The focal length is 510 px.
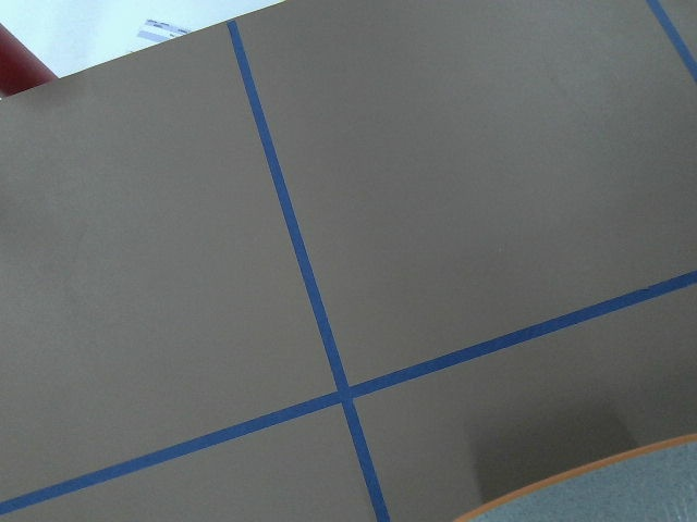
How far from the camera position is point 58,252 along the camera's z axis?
48.4cm

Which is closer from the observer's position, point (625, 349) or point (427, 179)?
point (625, 349)

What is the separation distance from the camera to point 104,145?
509 mm

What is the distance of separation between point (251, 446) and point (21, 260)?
288 mm

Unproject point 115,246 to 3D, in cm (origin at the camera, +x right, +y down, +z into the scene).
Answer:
(-22.1, -1.6, 48.0)

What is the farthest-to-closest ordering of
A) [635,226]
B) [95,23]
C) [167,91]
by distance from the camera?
[95,23], [167,91], [635,226]

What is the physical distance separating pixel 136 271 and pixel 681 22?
1.878ft

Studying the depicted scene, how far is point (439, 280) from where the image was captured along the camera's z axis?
17.51 inches

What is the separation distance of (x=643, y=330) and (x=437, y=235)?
18.7 cm

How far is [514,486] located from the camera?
399mm

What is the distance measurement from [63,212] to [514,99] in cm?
45.0

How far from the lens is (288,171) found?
48.4 cm

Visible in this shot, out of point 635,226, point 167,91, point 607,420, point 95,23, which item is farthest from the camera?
point 95,23

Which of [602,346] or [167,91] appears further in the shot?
[167,91]

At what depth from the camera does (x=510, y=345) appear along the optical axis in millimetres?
425

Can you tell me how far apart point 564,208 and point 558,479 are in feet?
0.75

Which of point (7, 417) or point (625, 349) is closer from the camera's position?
point (625, 349)

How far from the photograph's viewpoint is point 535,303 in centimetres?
43.2

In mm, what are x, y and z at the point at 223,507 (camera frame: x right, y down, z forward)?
(-102, 201, 414)

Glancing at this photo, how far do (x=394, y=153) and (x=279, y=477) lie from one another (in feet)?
1.00

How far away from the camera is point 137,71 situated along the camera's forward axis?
20.76 inches

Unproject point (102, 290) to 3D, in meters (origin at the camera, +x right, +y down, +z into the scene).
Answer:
(-0.229, 0.026, 0.470)

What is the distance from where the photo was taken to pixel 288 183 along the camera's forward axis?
1.577 feet
